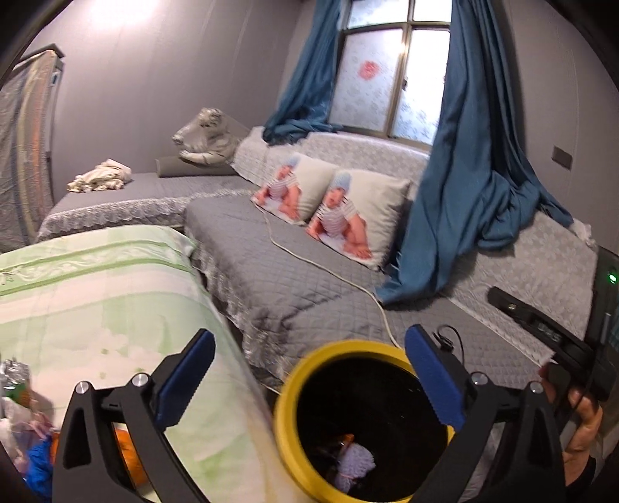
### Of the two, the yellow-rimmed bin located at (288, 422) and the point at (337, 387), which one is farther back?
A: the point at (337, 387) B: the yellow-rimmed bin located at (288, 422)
A

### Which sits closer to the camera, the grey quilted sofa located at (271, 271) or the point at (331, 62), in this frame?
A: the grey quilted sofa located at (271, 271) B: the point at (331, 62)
A

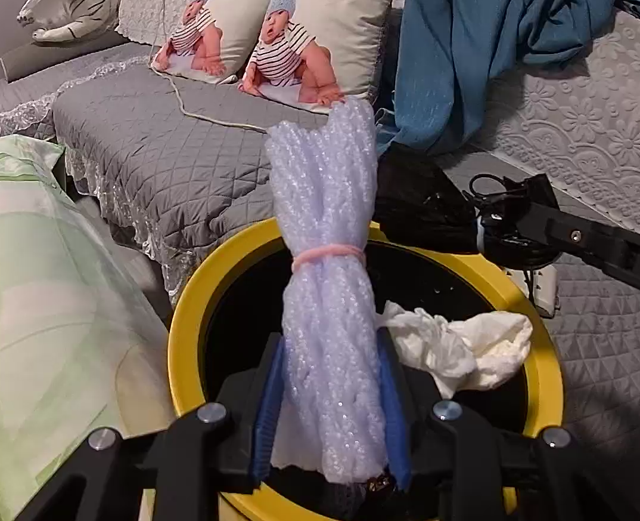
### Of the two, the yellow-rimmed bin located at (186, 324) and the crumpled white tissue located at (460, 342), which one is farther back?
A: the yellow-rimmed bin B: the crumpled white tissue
A

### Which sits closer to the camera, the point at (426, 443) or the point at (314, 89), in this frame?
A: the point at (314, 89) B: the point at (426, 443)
B

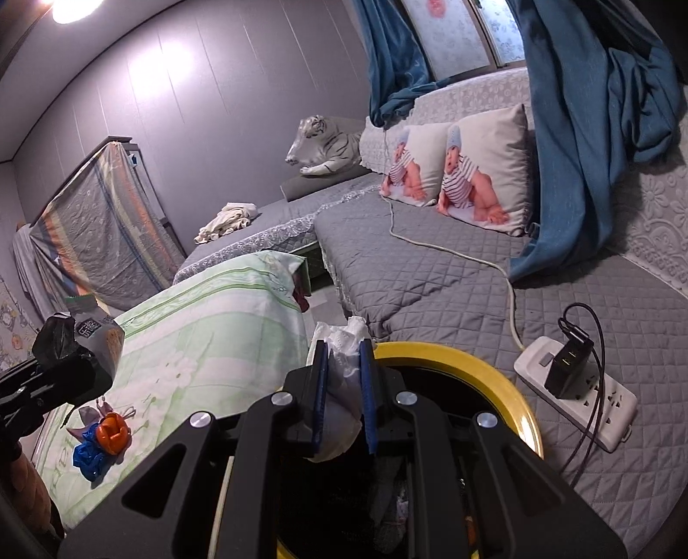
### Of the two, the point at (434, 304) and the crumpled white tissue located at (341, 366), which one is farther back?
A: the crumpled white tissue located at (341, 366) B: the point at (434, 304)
B

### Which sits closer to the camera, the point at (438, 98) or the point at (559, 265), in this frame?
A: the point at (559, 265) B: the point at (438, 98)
A

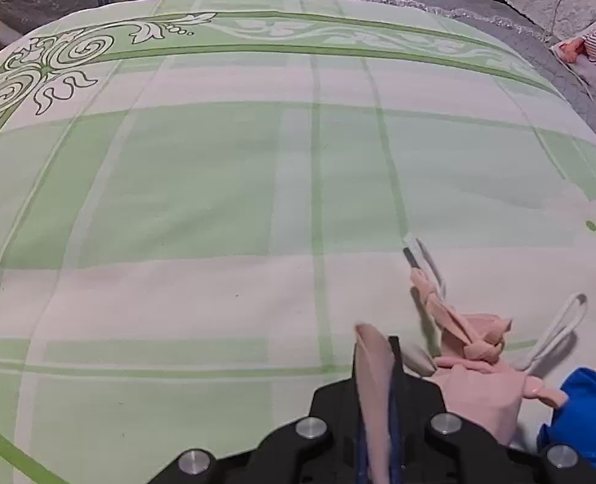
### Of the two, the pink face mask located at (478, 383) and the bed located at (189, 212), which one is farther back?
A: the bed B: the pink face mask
A

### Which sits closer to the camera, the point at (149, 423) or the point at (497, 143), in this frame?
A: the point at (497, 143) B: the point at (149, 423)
B

